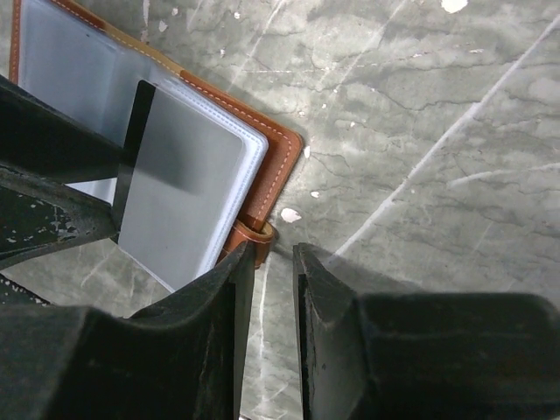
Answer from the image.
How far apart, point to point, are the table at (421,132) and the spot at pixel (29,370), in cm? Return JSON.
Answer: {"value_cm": 12.1}
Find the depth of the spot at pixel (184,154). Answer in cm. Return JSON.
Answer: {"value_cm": 14.1}
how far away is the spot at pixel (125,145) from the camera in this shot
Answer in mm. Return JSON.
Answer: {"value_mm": 152}
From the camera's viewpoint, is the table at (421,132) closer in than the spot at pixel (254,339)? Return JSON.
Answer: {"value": true}
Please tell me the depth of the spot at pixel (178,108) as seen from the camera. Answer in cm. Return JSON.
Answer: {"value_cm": 13.6}
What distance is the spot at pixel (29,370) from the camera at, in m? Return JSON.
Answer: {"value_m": 0.031}
